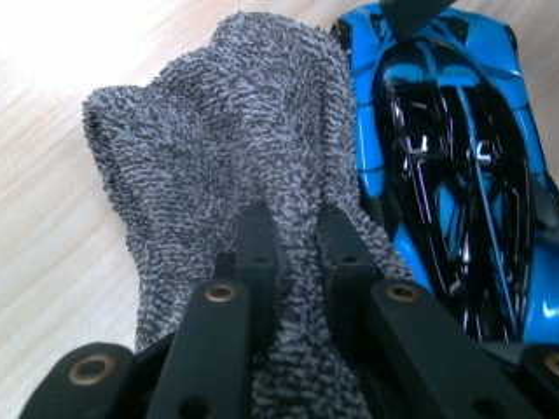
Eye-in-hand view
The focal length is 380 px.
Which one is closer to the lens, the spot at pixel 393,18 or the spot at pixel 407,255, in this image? The spot at pixel 407,255
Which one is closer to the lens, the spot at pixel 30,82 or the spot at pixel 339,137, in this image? The spot at pixel 339,137
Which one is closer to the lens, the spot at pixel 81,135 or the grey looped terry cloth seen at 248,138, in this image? The grey looped terry cloth seen at 248,138
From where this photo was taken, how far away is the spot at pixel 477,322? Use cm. 10.2cm
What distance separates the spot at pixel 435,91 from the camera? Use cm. 12.1cm
